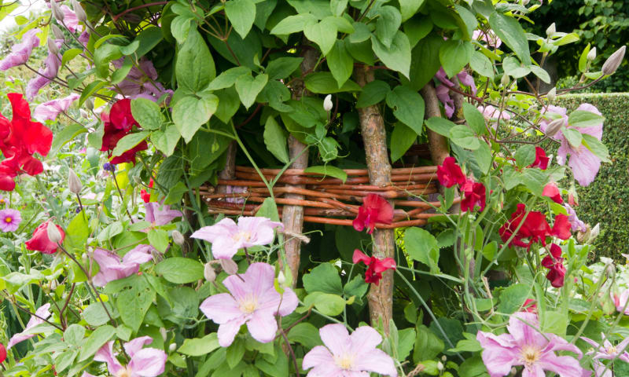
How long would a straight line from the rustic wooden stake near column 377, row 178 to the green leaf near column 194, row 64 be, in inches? The green leaf near column 194, row 64 lies at a distance from the rustic wooden stake near column 377, row 178 of about 10.3 inches.
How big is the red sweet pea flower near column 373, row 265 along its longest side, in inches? In real life, the red sweet pea flower near column 373, row 265 is about 2.1 inches long.
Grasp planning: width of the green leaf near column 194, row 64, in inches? The estimated width of the green leaf near column 194, row 64 is 1.7 inches.
